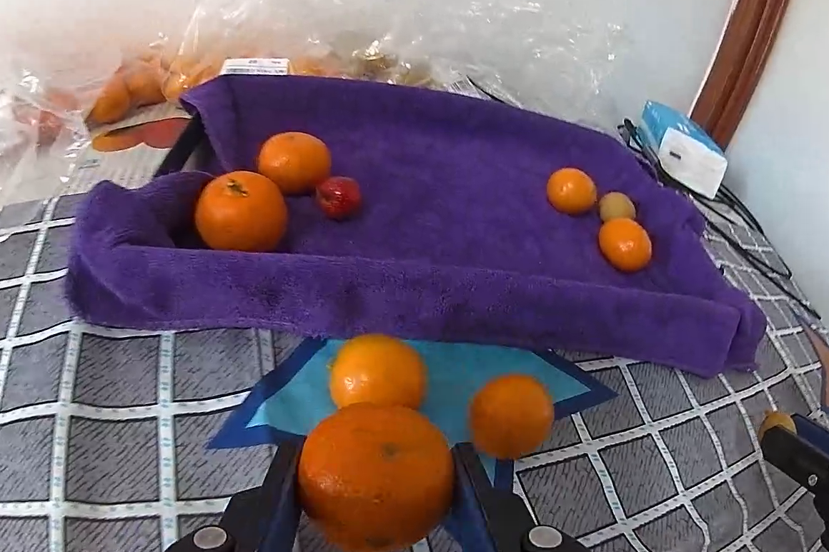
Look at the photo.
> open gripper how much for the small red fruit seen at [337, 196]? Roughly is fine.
22 mm.
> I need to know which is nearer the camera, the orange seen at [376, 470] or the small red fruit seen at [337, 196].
The orange.
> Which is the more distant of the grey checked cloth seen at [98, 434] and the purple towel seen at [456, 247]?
The purple towel.
